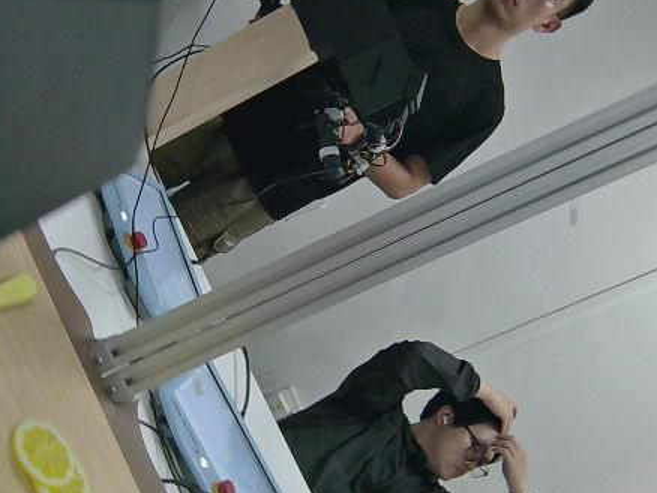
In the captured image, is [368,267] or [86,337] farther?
[86,337]

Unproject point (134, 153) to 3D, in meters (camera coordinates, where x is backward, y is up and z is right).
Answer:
(-0.102, 0.014, -0.029)

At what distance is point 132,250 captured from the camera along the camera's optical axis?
3.505 ft

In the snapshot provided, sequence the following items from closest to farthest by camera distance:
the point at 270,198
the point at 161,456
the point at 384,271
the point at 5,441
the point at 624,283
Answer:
the point at 5,441, the point at 384,271, the point at 161,456, the point at 270,198, the point at 624,283

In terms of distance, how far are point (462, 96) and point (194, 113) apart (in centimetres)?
64.9

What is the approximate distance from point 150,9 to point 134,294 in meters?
1.006

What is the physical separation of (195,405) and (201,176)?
0.807 metres

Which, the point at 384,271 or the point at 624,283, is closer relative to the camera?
the point at 384,271

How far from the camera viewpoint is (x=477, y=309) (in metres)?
2.568

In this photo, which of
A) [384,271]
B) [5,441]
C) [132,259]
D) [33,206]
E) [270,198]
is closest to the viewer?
[33,206]

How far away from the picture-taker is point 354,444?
167.2 centimetres

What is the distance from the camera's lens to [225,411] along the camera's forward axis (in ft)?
3.718

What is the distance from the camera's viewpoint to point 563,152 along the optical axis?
0.615 metres

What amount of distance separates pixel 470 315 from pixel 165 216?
1.571 metres

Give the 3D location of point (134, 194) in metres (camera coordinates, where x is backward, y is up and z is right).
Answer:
(-1.182, 0.090, -0.333)

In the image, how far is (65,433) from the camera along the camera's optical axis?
57.5cm

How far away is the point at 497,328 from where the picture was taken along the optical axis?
100.96 inches

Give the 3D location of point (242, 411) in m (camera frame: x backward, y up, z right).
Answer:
(-1.238, -0.299, -0.156)

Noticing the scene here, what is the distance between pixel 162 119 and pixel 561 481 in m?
2.058

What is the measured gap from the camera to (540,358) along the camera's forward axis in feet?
8.369

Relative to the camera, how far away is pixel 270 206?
5.725 ft

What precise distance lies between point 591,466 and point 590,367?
375 millimetres

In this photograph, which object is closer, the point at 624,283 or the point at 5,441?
the point at 5,441
